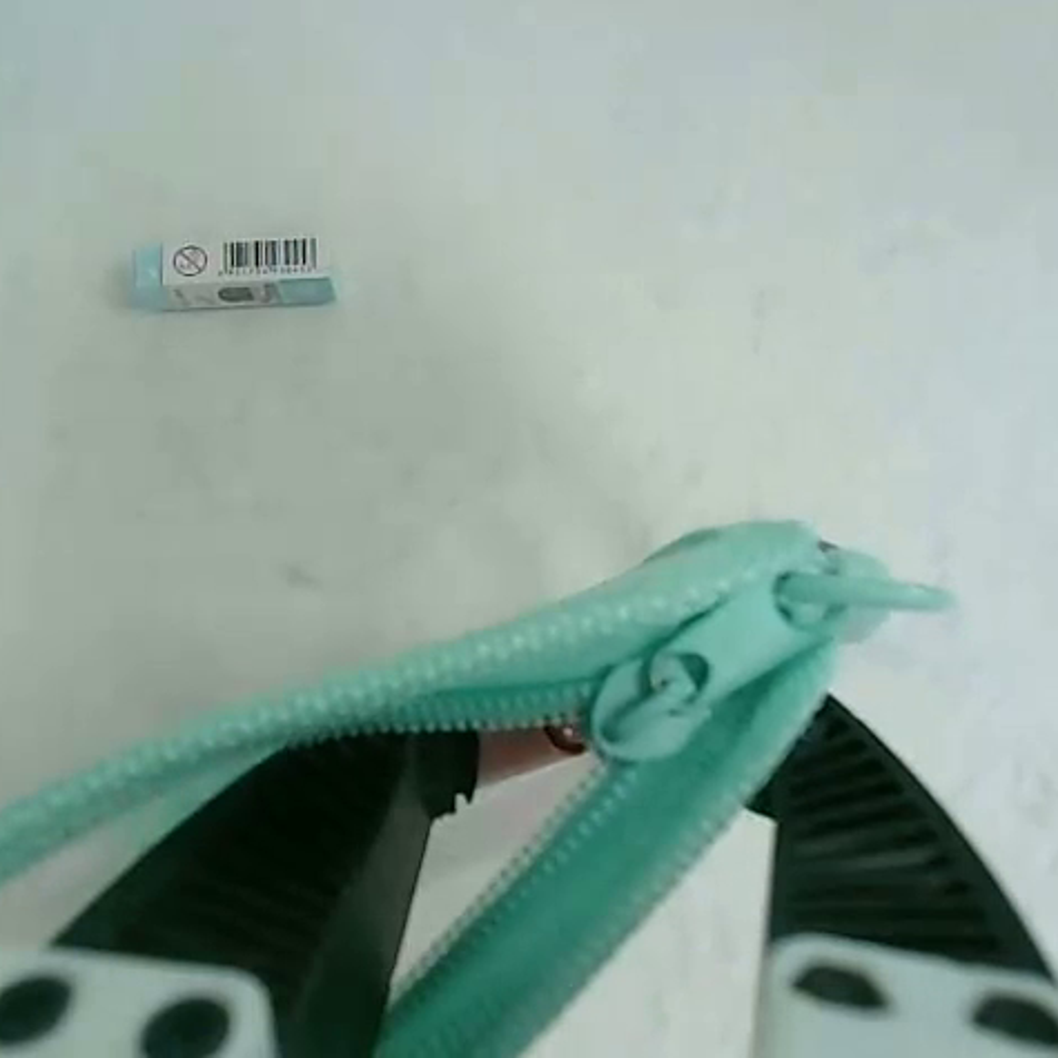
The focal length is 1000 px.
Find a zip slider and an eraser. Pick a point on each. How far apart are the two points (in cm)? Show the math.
Zip slider: at (647, 691), depth ≈ 10.3 cm
Eraser: at (230, 277), depth ≈ 29.0 cm
Offset across the image ≈ 13.1 cm
Depth offset = 29.0 − 10.3 = 18.7 cm
Straight-line distance = √(offset across the image² + depth offset²) = √(13.1² + 18.7²) = 22.8 cm
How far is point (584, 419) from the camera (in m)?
0.293
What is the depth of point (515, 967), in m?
0.105
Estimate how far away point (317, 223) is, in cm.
29.4
